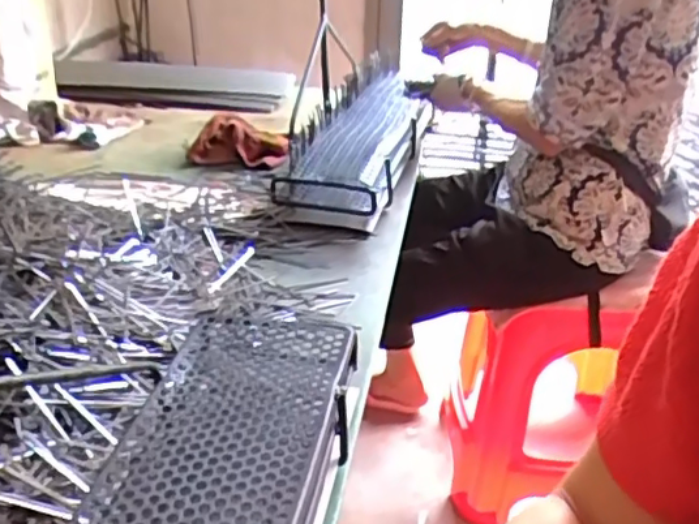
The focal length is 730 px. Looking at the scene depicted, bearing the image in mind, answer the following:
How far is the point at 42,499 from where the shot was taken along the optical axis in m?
0.564

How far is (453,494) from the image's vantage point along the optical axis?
1426 millimetres

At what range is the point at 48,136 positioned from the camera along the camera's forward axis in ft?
4.683

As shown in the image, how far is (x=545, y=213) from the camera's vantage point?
1.120 m

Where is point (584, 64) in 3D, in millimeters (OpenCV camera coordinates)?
(322, -270, 996)

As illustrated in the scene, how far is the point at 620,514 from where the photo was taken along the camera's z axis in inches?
13.02

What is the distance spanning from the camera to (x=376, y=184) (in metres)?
1.078

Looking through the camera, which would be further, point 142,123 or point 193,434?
point 142,123

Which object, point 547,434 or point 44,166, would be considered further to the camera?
point 547,434

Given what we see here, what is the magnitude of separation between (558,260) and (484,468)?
1.565ft

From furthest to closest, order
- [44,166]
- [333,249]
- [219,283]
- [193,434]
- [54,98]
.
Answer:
[54,98] > [44,166] > [333,249] > [219,283] > [193,434]

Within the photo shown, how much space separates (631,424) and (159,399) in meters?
0.377

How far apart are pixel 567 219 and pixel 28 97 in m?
1.063

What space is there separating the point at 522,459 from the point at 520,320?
29.1cm

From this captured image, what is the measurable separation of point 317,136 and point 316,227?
0.644ft

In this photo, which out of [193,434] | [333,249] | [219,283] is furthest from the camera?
[333,249]

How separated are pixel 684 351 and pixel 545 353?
940 millimetres

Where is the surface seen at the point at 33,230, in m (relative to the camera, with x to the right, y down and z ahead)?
(-0.366, -0.037, 0.844)

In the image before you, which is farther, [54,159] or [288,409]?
[54,159]

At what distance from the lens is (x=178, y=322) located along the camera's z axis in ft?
2.659

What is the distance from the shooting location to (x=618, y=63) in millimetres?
1001

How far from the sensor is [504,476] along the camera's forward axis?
135.1 cm

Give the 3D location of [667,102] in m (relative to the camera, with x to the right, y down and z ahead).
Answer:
(0.456, -0.229, 1.046)
